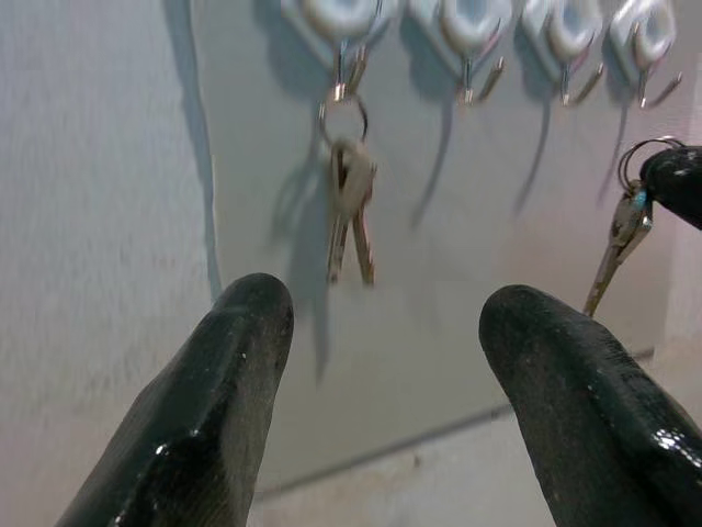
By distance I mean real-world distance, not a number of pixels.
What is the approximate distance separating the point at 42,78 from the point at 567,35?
0.707 feet

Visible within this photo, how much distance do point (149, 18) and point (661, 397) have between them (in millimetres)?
171

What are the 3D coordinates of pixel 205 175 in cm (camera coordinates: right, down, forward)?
(-5.5, -3.2, 16.3)

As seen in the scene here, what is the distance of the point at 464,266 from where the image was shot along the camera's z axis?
21.9 centimetres

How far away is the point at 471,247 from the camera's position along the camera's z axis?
0.716ft

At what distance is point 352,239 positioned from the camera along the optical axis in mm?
186

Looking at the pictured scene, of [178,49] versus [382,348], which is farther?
[382,348]

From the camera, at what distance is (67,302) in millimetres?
154

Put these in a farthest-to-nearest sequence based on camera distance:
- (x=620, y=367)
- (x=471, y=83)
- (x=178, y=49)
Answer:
1. (x=471, y=83)
2. (x=178, y=49)
3. (x=620, y=367)

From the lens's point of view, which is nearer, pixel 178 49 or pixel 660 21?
pixel 178 49

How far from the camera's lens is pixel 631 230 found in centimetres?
16.1

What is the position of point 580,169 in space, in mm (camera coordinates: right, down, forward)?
(122, -51, 241)

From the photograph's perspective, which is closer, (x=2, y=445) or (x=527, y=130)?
(x=2, y=445)

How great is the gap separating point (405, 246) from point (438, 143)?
4.8 centimetres

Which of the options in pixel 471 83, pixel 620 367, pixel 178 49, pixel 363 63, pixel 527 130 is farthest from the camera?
pixel 527 130

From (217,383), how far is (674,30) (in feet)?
0.974

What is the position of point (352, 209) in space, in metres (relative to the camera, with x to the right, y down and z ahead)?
(-0.001, -0.021, 0.171)

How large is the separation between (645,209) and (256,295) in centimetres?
13.8

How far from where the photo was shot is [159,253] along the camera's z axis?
16.3 centimetres

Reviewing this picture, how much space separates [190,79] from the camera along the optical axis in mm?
154

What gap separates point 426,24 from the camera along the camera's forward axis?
0.590ft

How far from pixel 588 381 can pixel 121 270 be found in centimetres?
15.2

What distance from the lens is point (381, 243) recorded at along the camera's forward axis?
196 mm
